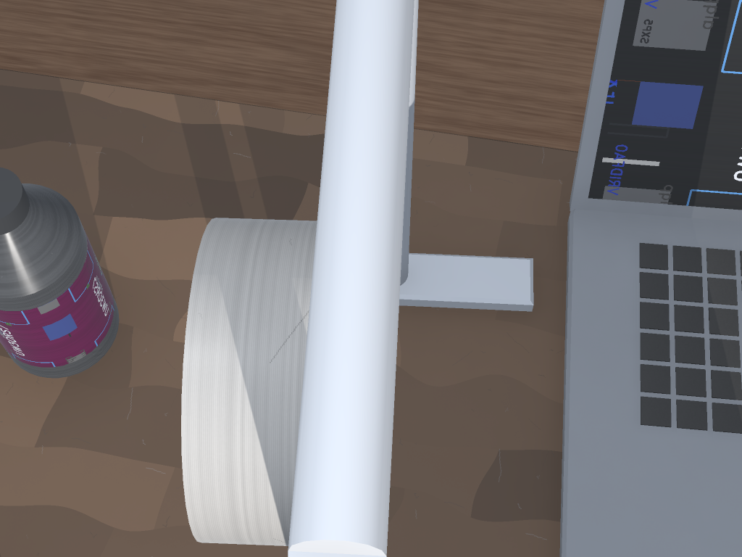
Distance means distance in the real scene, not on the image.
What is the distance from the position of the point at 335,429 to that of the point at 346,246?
38 millimetres

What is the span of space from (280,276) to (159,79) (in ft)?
4.24

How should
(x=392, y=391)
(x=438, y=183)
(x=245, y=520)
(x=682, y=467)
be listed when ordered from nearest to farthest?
1. (x=392, y=391)
2. (x=245, y=520)
3. (x=682, y=467)
4. (x=438, y=183)

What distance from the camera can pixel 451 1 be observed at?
64.02 inches

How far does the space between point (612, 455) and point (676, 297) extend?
0.336 ft

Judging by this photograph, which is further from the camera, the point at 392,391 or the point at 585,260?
the point at 585,260

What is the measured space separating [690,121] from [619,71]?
0.169ft

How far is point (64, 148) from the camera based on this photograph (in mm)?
743

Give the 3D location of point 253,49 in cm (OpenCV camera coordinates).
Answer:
(-15.5, -30.1, 159.2)

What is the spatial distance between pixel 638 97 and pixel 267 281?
0.38 metres

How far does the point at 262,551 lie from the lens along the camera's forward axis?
62.5cm

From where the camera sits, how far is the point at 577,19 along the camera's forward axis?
1.61 metres

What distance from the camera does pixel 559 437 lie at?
65.3 cm

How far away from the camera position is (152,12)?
1622 mm

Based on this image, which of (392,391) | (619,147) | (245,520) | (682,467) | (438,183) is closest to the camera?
(392,391)

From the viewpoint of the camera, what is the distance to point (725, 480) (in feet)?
2.06

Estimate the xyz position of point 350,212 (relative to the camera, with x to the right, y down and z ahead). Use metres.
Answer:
(-0.004, -0.013, 0.241)

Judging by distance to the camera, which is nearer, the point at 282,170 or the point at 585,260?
the point at 585,260

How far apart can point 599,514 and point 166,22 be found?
1.16 m

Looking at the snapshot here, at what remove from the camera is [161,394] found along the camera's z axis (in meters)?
0.67

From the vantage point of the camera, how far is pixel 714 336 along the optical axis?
0.67 metres

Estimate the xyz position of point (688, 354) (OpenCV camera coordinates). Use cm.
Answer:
(17.3, 4.1, 66.1)

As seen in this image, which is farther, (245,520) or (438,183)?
(438,183)
